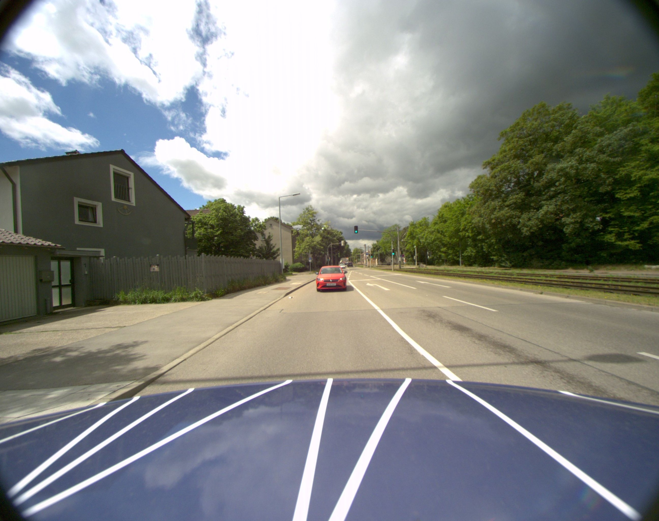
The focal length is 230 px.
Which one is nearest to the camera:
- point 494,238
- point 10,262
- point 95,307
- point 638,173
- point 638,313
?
point 638,313

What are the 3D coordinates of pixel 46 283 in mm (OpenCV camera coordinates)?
(-10295, 738, 8394)

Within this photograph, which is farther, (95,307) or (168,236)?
(168,236)

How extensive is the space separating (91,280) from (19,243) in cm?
253

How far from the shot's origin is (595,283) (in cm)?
1179

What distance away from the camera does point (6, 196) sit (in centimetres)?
1004

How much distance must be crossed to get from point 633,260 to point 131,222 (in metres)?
40.0

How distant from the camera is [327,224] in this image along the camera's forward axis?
49305mm

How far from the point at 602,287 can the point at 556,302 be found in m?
5.01

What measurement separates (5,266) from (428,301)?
14.6 meters

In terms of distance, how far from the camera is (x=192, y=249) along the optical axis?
19708mm

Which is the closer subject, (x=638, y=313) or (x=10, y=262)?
(x=638, y=313)

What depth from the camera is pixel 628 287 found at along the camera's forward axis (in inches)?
405

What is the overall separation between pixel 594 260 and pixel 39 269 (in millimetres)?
37927

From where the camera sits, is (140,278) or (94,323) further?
(140,278)

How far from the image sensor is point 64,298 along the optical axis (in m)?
9.34

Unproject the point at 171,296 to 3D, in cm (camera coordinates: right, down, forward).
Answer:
(-690, 146, 1003)

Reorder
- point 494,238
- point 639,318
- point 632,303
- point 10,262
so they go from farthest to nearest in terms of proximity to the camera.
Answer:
1. point 494,238
2. point 10,262
3. point 632,303
4. point 639,318

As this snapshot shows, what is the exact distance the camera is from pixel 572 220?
20.1 metres

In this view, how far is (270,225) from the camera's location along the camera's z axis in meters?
52.4

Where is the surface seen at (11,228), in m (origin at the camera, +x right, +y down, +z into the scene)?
(-13.87, -1.50, 10.06)

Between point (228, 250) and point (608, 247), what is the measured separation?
4593 cm

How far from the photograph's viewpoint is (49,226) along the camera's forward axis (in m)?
10.8
